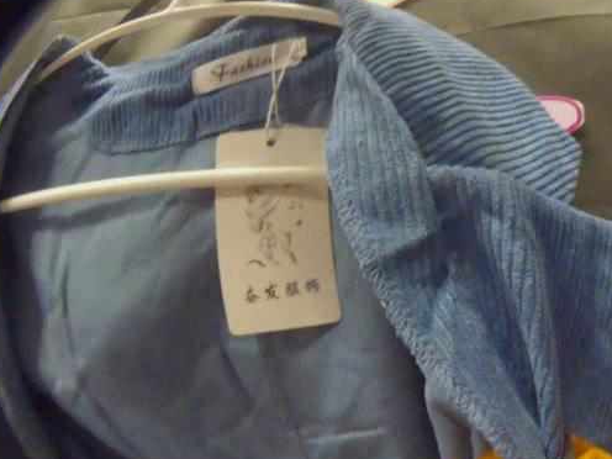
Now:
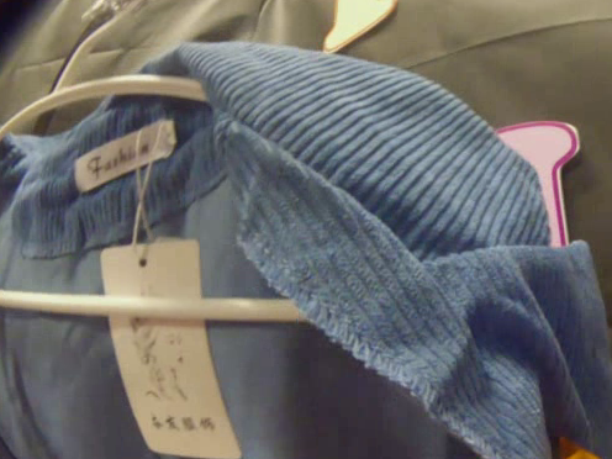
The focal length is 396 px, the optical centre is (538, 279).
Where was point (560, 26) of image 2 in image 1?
[577, 16]
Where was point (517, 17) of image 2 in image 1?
[538, 5]
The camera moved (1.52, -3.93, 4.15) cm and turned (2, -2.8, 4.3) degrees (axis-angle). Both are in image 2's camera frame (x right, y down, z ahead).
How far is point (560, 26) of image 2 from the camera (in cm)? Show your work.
Match in image 1: (577, 16)
Lens distortion: too large to triangulate
Estimated depth ≈ 36.4 cm
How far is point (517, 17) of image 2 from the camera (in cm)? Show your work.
Match in image 1: (538, 5)
Lens distortion: too large to triangulate
Estimated depth ≈ 38.0 cm
